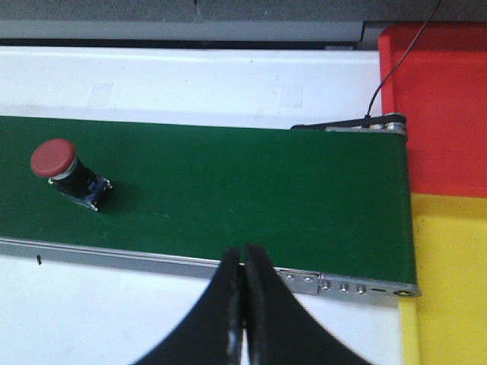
How far must you still advance to be level with the red button at (53, 157)? Use a full sentence. -> The approach-axis offset between the TCP and the red button at (53, 157) is 0.196 m.
Must the jaws be moved left so they line up with the red button at (53, 157)? Answer yes or no. -> Yes.
